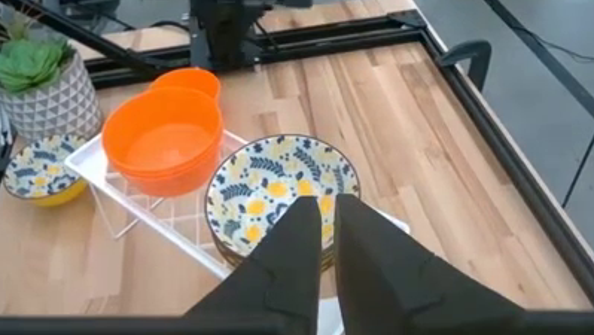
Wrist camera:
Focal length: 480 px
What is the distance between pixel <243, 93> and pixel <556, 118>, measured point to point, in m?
1.647 m
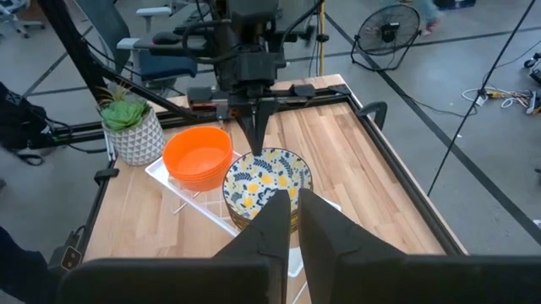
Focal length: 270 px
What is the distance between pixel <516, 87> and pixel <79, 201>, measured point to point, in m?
3.548 m
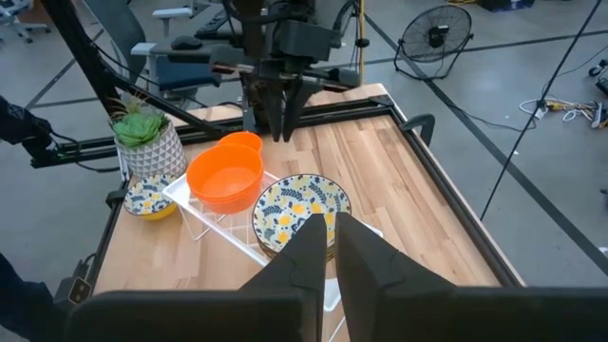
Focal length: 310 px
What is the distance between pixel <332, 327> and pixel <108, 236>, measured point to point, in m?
0.503 m
